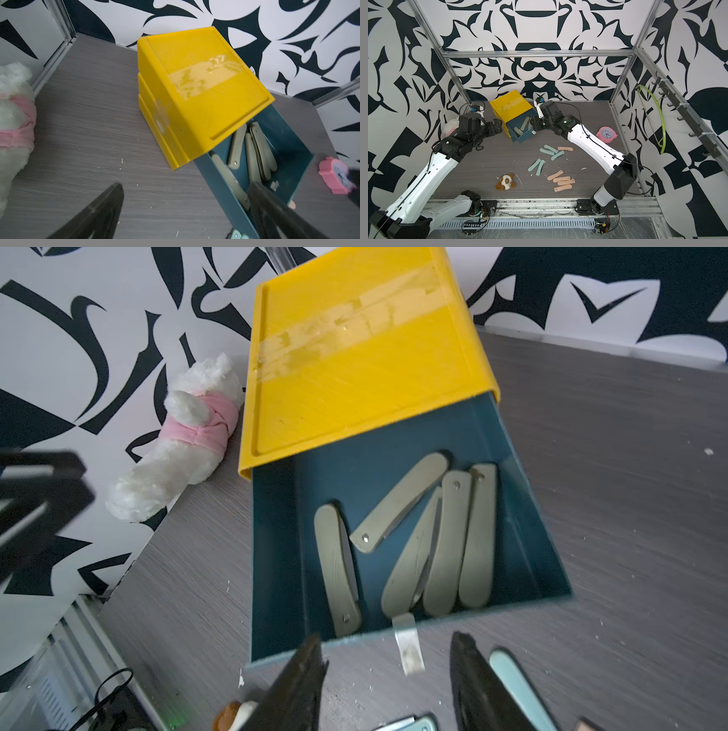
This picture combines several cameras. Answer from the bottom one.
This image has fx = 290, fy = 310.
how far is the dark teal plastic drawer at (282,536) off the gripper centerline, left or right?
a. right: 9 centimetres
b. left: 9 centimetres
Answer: b
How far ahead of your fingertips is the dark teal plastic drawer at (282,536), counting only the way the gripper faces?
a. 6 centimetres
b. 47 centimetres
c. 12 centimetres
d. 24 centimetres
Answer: c
